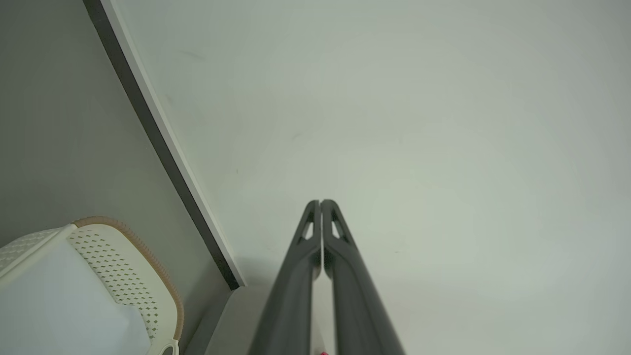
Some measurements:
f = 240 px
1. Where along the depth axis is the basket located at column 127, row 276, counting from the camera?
It's roughly 42.5 cm from the lens.
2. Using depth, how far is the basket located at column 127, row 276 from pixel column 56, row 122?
It comes to 30.4 cm.
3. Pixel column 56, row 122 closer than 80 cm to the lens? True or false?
True.
